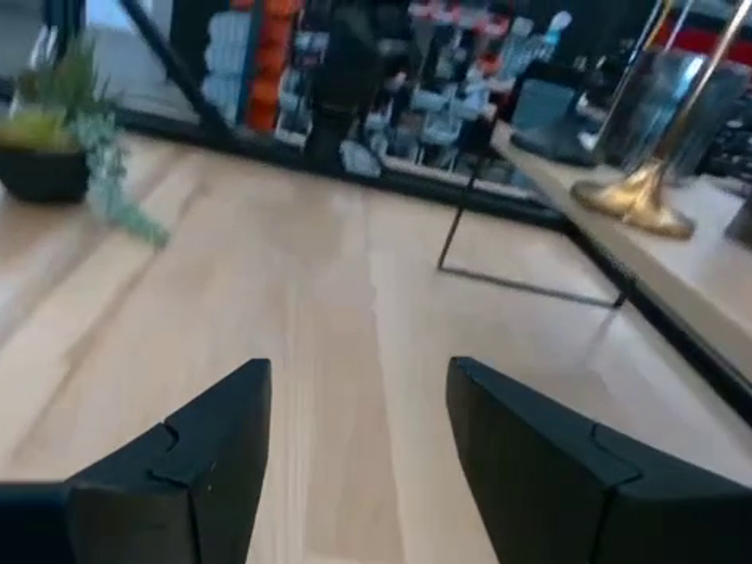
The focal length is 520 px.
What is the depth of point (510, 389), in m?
0.088
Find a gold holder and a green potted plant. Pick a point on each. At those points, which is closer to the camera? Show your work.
Gold holder: pixel (630, 199), depth ≈ 27.8 cm
Green potted plant: pixel (53, 148), depth ≈ 43.6 cm
Comparison: 27.8 < 43.6
Closer: gold holder
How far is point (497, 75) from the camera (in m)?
2.273
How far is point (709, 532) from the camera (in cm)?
4.5
